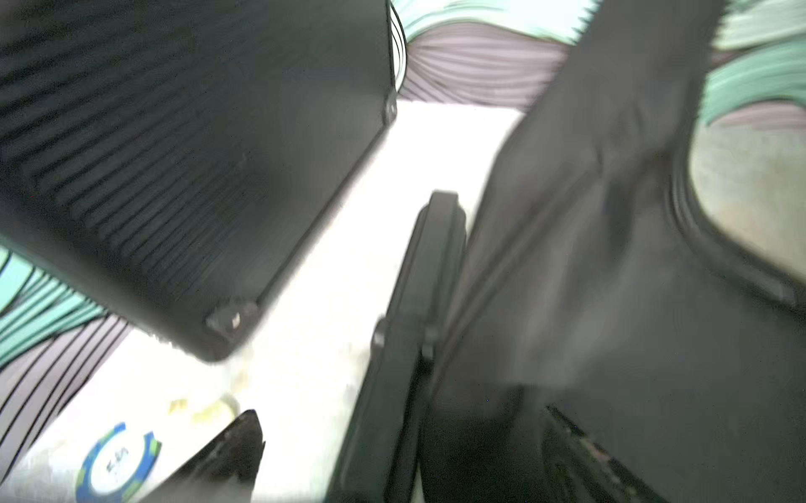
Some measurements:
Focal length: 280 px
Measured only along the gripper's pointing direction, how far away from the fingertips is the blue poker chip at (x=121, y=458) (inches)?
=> 1.3 in
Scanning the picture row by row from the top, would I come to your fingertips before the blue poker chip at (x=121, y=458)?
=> Yes
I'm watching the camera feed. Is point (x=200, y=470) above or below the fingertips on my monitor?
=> Below
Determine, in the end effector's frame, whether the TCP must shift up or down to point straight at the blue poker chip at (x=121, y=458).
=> Down
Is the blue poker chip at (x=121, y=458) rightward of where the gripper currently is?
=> No
